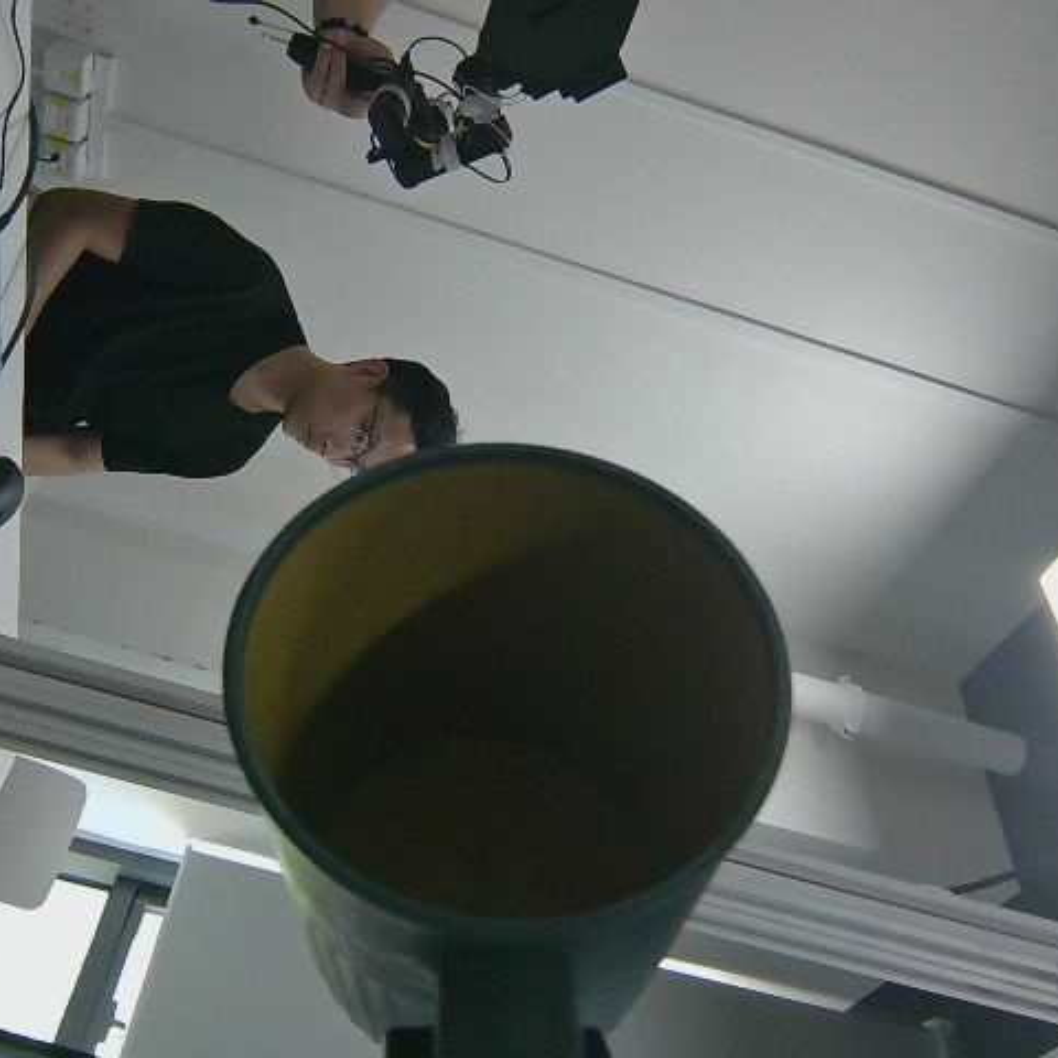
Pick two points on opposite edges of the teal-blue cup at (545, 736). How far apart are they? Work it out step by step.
True size ≈ 7.5 cm
Edge pixels: (276, 839), (783, 646)
Apparent size = √((783 − 276)² + (839 − 646)²) = 542 px
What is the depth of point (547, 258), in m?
2.417
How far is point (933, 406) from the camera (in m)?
2.568
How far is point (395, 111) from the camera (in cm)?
101.5
